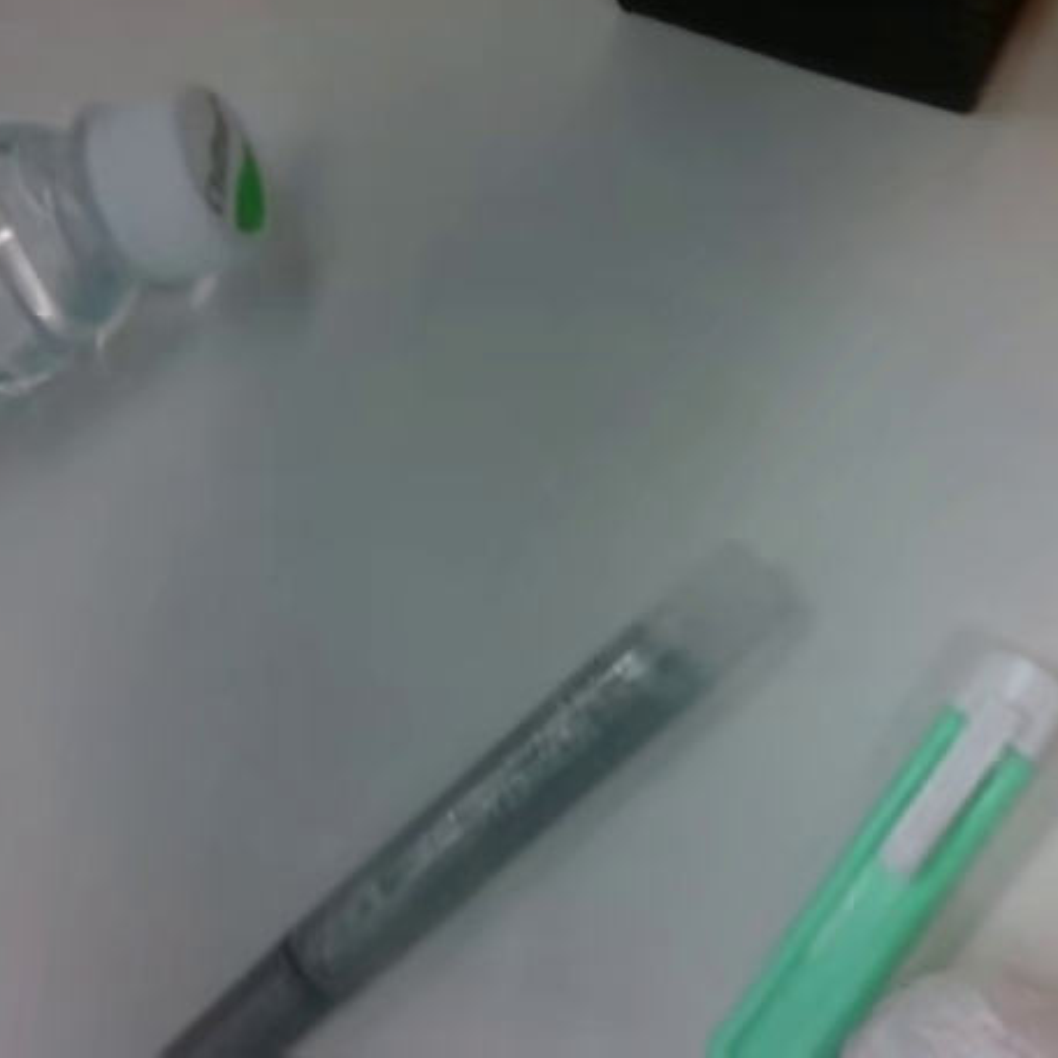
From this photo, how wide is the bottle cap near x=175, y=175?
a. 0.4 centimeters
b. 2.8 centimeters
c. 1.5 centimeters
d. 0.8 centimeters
b
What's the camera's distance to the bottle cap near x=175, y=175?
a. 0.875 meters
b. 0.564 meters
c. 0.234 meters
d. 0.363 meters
c
